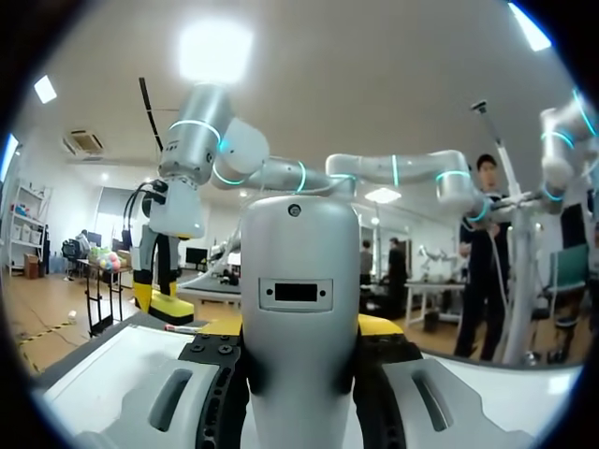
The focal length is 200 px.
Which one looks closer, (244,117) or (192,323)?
(192,323)

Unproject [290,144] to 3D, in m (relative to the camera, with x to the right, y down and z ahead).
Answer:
(-0.202, -1.277, 2.702)

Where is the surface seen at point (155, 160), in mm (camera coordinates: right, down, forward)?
(-2813, -1352, 2798)

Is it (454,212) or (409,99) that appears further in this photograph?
(409,99)

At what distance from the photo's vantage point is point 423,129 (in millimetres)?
1958

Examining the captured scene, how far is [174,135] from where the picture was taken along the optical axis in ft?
0.76

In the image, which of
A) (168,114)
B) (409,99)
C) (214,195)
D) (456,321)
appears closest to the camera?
(409,99)

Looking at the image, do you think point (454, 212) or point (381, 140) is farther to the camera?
point (381, 140)

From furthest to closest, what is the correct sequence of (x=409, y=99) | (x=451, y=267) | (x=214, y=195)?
1. (x=214, y=195)
2. (x=451, y=267)
3. (x=409, y=99)

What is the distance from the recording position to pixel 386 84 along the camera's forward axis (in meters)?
1.44

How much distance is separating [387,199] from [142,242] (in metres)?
4.76

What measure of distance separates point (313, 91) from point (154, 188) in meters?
2.06

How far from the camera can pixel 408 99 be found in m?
1.56

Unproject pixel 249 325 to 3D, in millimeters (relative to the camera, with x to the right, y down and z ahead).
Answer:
(-22, 38, 72)

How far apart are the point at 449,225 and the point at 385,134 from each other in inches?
95.76

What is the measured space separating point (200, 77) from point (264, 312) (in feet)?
7.39

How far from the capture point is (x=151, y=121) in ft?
5.82

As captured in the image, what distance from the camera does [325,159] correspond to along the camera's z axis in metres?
3.03

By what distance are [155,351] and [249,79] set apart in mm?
2173

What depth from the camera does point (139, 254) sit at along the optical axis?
0.675ft

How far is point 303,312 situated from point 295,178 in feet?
1.58

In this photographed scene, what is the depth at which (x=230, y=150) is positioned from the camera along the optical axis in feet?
1.06

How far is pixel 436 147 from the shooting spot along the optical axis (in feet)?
7.35
